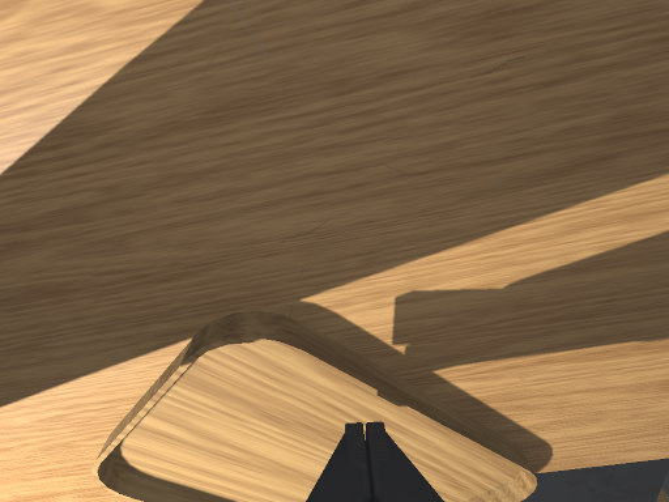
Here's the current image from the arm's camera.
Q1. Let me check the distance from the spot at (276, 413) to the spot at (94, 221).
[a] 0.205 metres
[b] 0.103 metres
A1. b

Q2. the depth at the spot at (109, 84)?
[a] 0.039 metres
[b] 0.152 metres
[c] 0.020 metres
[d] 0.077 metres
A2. d

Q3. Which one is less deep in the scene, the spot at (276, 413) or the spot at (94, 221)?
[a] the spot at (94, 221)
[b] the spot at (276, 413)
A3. a

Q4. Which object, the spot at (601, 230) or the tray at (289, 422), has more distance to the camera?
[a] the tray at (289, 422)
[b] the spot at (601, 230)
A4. a

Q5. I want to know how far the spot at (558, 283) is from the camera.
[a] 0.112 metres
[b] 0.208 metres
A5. a

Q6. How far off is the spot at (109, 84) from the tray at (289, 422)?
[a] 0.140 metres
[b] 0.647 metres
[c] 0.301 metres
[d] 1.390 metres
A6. a

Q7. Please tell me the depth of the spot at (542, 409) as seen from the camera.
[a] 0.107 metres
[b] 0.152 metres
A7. b

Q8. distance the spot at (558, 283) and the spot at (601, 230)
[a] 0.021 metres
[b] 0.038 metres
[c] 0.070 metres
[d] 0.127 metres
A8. a

